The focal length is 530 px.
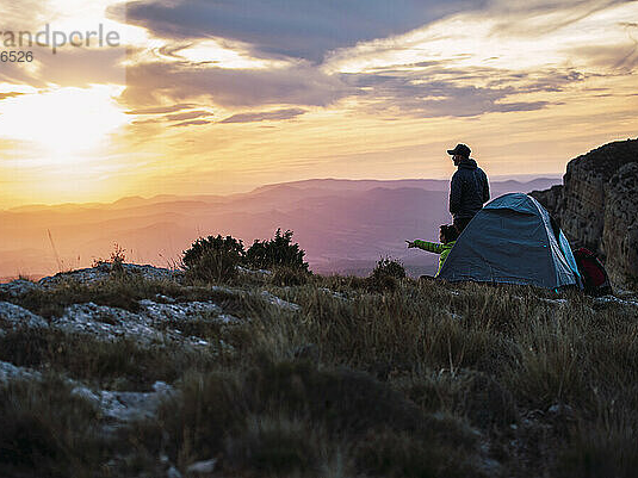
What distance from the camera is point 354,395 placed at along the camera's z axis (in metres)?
3.70

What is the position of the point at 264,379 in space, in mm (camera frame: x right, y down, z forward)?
(-389, 996, 3707)

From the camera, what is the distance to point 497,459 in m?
3.56

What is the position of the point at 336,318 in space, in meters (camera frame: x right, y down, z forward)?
(0.20, 0.91, 5.97)

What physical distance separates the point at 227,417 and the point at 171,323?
254cm

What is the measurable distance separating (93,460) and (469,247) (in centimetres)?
969

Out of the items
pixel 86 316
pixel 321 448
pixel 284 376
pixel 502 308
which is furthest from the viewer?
pixel 502 308

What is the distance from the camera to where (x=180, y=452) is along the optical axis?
119 inches

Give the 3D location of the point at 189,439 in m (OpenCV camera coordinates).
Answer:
(-0.78, 1.21, 3.15)

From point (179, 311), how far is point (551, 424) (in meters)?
4.04

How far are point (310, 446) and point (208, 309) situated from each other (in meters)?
3.52

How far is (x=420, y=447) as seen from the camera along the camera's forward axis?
3.27 meters

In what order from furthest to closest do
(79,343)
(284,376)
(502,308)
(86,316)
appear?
(502,308) → (86,316) → (79,343) → (284,376)

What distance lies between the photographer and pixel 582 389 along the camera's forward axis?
15.0 feet

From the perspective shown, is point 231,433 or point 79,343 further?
point 79,343

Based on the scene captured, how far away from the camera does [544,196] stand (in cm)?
3184

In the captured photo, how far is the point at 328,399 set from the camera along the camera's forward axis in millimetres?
3628

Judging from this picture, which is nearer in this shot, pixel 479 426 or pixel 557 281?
pixel 479 426

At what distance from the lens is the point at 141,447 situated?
3.07 metres

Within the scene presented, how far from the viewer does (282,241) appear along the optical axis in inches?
527

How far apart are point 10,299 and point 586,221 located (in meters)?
24.6

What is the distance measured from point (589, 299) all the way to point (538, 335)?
5.04 metres

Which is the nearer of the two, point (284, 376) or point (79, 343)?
point (284, 376)
